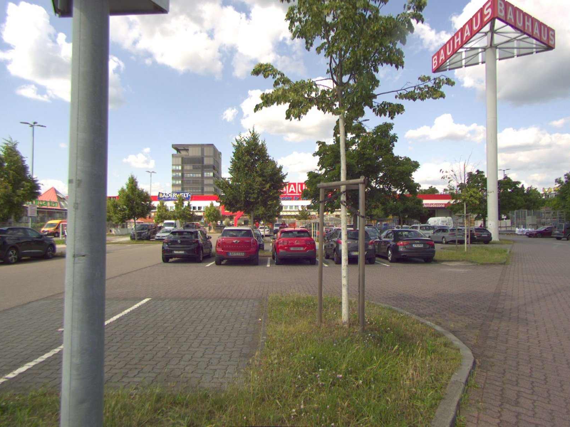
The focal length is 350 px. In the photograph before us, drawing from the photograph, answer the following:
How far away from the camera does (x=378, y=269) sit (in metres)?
12.3

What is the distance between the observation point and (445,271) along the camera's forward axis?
1170 centimetres

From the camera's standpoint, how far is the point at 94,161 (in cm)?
202

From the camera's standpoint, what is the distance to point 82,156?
6.47 ft

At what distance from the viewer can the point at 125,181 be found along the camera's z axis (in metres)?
36.9

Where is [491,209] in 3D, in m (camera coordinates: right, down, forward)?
(20.38, -0.38, 35.61)

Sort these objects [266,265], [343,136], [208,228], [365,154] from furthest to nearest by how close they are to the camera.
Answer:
[208,228] → [365,154] → [266,265] → [343,136]

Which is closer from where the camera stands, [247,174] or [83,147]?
[83,147]

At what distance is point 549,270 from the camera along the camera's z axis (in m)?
12.6

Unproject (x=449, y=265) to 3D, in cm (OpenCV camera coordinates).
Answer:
(620, 188, 1352)

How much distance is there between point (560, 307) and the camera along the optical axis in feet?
21.9

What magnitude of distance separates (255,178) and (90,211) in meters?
16.3

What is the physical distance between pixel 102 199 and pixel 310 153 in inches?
717

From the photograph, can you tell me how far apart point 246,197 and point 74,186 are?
17.0 metres

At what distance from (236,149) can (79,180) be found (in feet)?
57.7

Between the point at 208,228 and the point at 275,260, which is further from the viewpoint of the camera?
the point at 208,228

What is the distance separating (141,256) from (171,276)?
782cm

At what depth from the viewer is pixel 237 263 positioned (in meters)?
14.2

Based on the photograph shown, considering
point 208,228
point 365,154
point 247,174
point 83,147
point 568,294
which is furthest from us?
point 208,228

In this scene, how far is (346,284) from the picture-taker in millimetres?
9199

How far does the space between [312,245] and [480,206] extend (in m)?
29.7

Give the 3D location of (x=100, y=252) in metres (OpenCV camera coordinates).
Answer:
(-1.08, 0.22, 2.01)

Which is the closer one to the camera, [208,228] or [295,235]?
[295,235]
